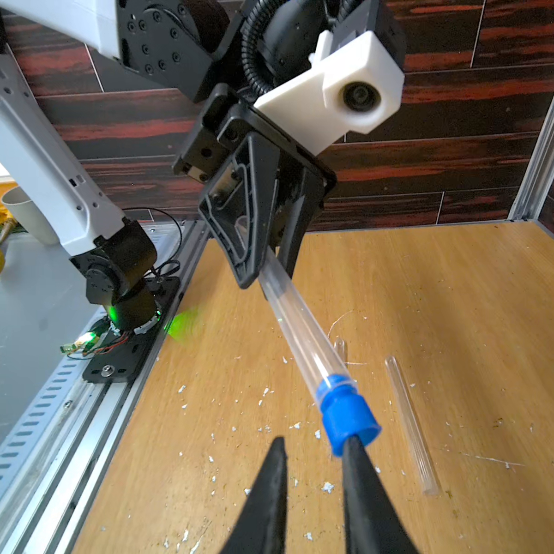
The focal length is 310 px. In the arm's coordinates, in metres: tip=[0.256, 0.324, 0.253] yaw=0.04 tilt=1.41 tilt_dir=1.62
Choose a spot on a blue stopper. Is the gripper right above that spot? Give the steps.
Blue stopper: pixel (347, 417)
Going straight down, the gripper lands: below the picture
Error right in the picture ≈ 0.012 m
Error up in the picture ≈ 0.007 m
Picture right, in the arm's axes = (cos(yaw), sin(yaw)) = (cos(0.04), sin(0.04)) = (0.999, 0.040)
Picture up, in the arm's axes = (-sin(yaw), cos(yaw)) = (-0.040, 0.999)
Move = error right × picture right + error up × picture up = 0.012 × (0.999, 0.040) + 0.007 × (-0.040, 0.999) = (0.012, 0.007) m
Goal = tip + move = (0.256, 0.324) + (0.012, 0.007) = (0.268, 0.331) m
Distance to move = √(0.012² + 0.007²) = 0.014 m
Lined up (within 0.02 m)? 0.014 < 0.02, so yes
